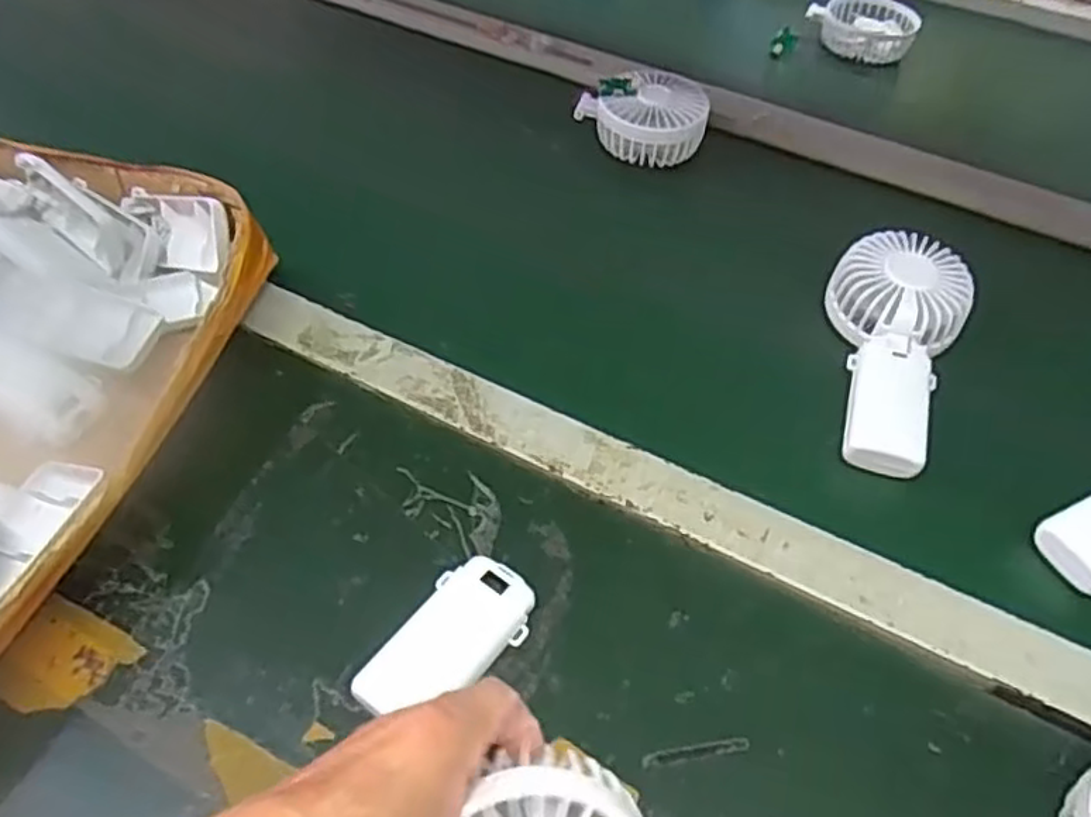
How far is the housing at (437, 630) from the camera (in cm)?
41.2
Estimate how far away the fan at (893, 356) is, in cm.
52.9
